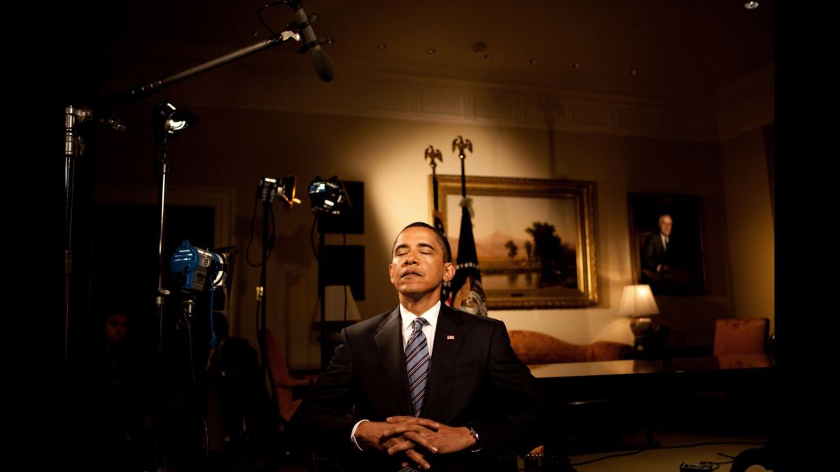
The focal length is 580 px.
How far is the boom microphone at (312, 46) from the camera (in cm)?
255.9
